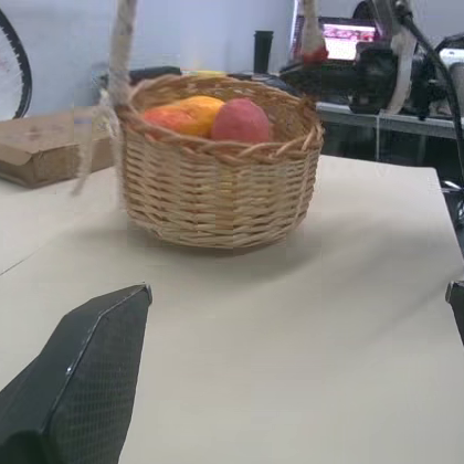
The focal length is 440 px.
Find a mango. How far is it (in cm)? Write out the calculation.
Position in the image: (242, 120)
Endpoints: (214, 120), (269, 120)
Size in pixels = 269 − 214 = 55 px
Actual size ≈ 5.1 cm
Distance from the camera = focal length × actual size ÷ size in pixels = 440 × 5.1 ÷ 55 = 40.8 cm
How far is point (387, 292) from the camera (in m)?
0.374
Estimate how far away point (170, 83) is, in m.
0.451
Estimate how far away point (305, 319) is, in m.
0.332
